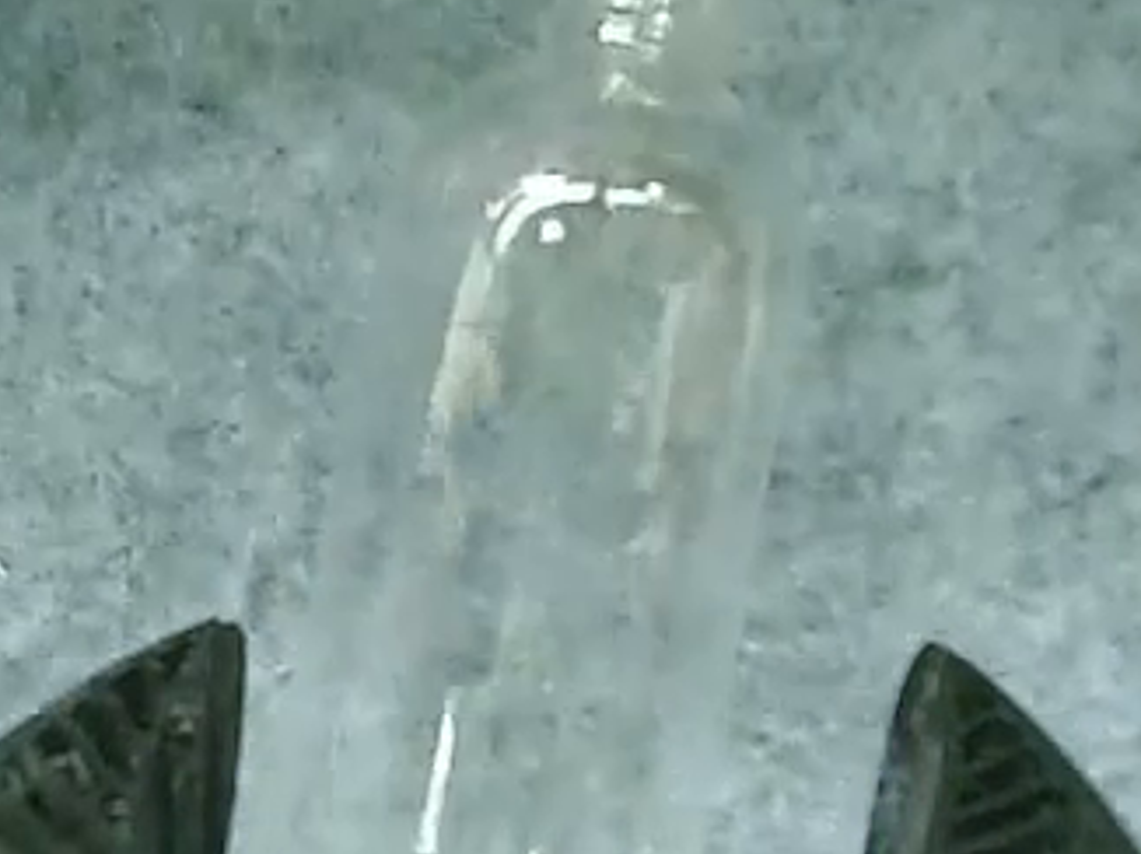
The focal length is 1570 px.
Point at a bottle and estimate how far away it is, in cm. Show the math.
Pixel: (554, 439)
Edges: (336, 475), (751, 541)
Span in pixels = √((751 − 336)² + (541 − 475)²) = 420 px
Physical span ≈ 4.8 cm
Depth = focal length × physical span ÷ span in pixels = 1570 × 4.8 ÷ 420 = 17.9 cm
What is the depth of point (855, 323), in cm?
16.7
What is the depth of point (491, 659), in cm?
17.6
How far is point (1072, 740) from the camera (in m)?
0.157
